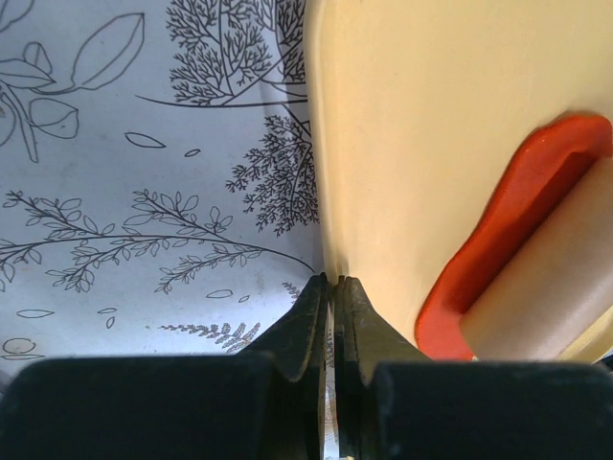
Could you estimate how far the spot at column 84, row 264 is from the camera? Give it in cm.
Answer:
11.8
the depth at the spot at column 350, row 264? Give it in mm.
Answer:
147
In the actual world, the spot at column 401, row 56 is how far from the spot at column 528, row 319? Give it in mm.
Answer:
116
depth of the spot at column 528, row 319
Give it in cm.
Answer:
15.8
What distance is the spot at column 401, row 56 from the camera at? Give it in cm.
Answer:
10.8
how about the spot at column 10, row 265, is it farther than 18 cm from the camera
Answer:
No.
